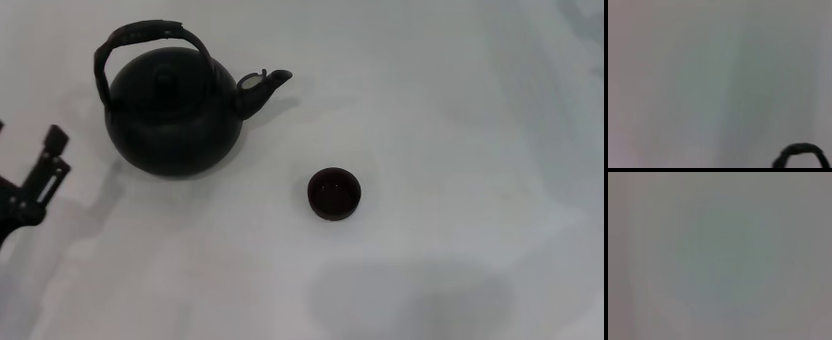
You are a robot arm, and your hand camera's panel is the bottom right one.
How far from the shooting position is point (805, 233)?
0.988ft

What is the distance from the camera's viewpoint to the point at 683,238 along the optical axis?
314 mm

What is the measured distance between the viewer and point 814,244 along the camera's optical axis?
30.2cm

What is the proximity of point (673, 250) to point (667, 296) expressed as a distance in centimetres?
7.1

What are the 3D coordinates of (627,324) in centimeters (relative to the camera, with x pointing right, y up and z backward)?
(-14.9, -10.7, -33.8)

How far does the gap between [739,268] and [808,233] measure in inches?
4.27

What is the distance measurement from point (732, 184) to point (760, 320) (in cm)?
20.3

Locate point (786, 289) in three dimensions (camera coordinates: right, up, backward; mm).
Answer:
(95, -48, -312)

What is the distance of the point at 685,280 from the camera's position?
0.321 metres

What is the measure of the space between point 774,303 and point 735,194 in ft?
0.554

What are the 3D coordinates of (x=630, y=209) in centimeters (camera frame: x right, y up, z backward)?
(-13.6, 7.0, -31.6)

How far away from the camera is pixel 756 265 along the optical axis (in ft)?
1.019

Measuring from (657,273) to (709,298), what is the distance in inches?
3.47

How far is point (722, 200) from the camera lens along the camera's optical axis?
0.990 feet

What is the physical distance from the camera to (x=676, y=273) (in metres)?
0.321

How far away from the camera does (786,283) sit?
311mm

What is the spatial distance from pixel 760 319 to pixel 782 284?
0.208 feet

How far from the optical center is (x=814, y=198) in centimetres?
29.4
